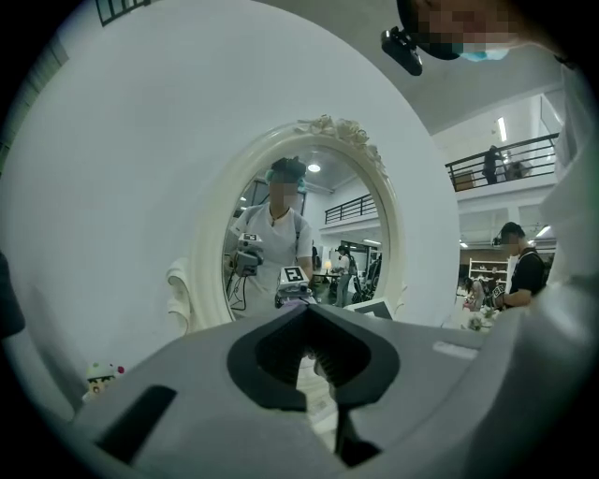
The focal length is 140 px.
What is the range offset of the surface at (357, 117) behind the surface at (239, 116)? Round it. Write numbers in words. fourteen centimetres
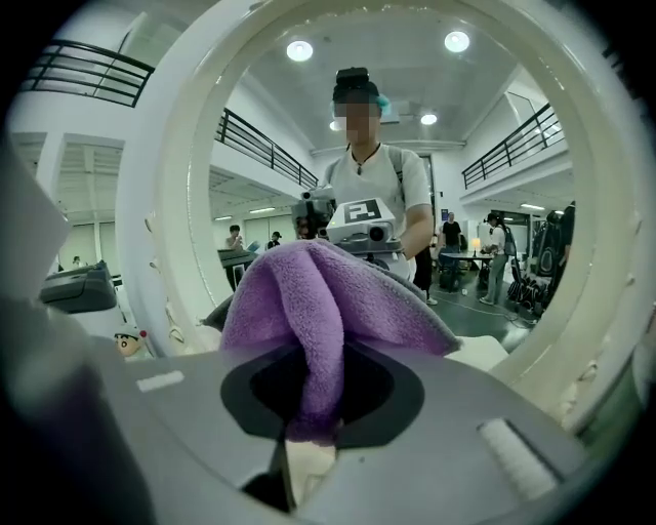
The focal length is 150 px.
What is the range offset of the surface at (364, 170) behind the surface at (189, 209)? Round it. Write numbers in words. thirty-eight centimetres
